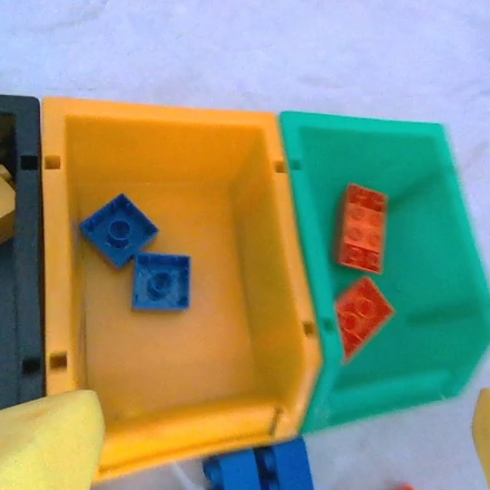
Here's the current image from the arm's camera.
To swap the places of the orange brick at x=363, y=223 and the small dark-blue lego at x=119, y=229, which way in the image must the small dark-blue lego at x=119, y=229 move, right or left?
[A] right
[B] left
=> [A] right
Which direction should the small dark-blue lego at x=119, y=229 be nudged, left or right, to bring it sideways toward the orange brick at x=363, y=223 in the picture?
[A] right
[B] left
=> [A] right
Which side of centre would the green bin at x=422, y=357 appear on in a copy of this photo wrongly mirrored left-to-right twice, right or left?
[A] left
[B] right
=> [B] right
